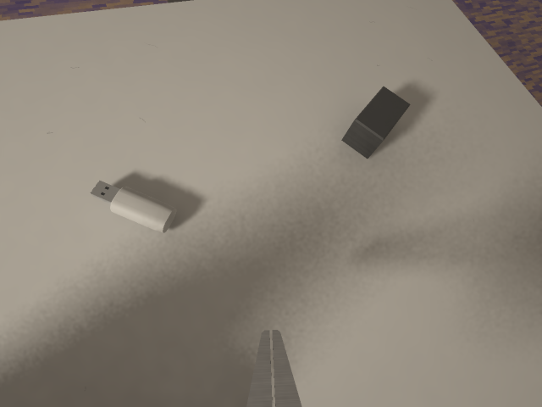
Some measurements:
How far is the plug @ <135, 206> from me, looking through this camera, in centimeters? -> ~14.9 cm
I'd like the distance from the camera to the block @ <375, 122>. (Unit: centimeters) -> ~18.0 cm
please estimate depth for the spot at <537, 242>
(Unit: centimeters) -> ~19.2 cm
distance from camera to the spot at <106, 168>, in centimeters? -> ~16.6 cm
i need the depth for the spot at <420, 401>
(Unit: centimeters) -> ~14.6 cm
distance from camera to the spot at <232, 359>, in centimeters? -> ~14.0 cm
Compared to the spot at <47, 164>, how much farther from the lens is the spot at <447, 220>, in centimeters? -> ~2.7 cm
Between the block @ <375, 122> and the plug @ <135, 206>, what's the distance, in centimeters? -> ~14.1 cm
